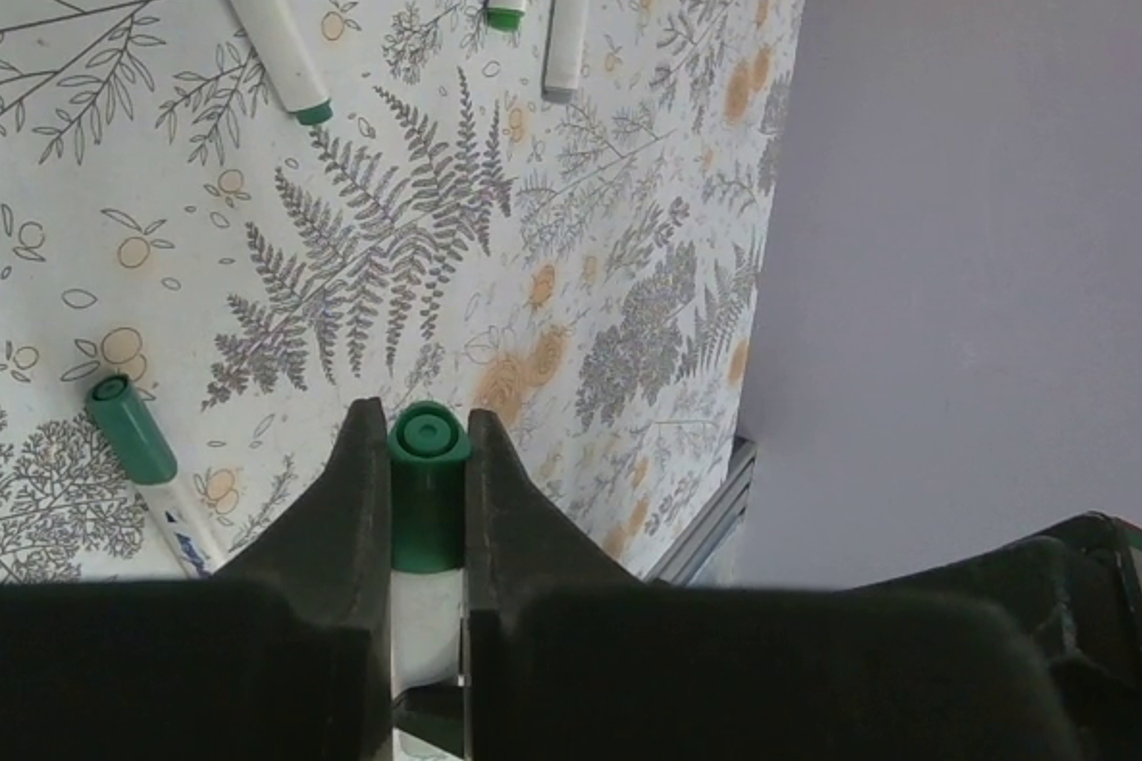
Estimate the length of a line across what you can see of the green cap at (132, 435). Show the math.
Actual size ≈ 3.1 cm
Opposite edges: (100, 381), (161, 482)
Size in pixels = √((161 − 100)² + (482 − 381)²) = 118 px
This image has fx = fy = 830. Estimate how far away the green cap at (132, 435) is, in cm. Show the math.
Depth = focal length × actual size / size in pixels = 830 × 3.1 / 118 = 21.8 cm
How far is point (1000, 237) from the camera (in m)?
0.596
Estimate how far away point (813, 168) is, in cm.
66.1
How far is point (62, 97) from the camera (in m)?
0.183
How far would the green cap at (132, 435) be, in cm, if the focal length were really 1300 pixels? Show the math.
Depth = focal length × actual size / size in pixels = 1300 × 3.1 / 118 = 34.2 cm
